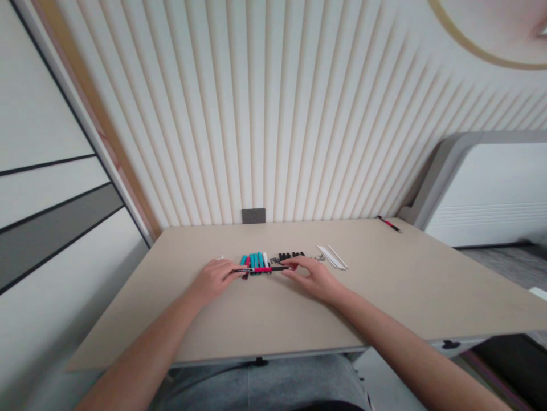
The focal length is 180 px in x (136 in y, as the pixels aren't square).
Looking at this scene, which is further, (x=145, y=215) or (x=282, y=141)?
(x=145, y=215)

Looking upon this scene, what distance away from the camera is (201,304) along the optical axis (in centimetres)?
33.8

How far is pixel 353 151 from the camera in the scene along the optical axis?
588mm

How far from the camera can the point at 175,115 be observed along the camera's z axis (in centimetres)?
42.4

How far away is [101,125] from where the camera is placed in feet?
1.307

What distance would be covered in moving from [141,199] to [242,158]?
1.269 feet

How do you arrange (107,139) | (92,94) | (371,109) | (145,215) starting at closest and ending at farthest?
(92,94) < (107,139) < (371,109) < (145,215)

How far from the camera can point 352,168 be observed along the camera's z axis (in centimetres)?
63.3

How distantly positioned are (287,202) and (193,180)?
0.342 metres

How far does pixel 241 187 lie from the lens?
595mm

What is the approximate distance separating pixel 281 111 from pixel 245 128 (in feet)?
0.364

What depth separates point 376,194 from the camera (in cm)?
72.9

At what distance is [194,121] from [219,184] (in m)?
0.241

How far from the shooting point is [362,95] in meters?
0.485

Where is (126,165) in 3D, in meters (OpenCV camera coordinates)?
(-0.430, -0.155, 0.481)

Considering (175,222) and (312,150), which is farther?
(175,222)

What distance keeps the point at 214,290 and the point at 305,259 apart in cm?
20.3

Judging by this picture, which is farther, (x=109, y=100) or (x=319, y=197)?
(x=319, y=197)

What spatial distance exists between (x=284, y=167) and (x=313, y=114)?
202 millimetres

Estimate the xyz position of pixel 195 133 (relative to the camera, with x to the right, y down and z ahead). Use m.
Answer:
(-0.212, -0.258, 0.463)

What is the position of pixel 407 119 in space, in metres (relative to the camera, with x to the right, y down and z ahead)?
(0.383, -0.329, 0.555)

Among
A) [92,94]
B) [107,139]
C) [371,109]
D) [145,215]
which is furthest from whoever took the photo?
[145,215]

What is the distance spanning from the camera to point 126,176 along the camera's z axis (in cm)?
50.3
